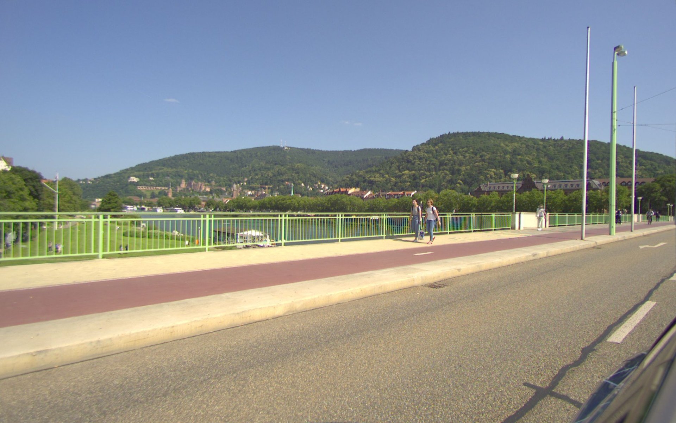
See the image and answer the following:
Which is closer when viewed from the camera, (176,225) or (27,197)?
(176,225)

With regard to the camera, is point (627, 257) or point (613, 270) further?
point (627, 257)

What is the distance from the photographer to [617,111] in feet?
67.6

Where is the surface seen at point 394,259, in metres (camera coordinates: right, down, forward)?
(1.55, 1.29, 8.95)

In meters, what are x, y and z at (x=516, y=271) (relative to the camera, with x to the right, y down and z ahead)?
(4.56, 1.54, 8.70)

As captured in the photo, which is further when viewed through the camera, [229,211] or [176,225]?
[229,211]

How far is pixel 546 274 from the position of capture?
826cm

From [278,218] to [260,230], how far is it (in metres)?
0.65

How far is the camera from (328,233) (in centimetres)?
1237

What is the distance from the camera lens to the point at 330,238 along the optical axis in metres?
12.5

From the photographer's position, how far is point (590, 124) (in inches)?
667

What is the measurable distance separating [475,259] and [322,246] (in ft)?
14.9

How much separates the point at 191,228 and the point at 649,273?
1151cm

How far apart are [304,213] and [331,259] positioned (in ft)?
10.8

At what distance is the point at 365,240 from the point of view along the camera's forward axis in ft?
44.1

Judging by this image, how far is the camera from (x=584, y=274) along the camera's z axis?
828 cm

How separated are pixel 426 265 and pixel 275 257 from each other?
3.67 metres

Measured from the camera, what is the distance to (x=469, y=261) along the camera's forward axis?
8968 mm

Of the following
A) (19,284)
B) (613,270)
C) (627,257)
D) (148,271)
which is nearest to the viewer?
(19,284)

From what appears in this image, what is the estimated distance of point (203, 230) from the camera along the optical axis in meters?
9.43

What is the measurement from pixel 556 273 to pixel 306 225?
708cm

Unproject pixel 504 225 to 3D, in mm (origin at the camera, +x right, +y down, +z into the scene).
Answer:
(10485, 1085, 21507)

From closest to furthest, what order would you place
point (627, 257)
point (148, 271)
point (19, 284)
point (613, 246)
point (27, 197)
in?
point (19, 284) < point (148, 271) < point (627, 257) < point (613, 246) < point (27, 197)
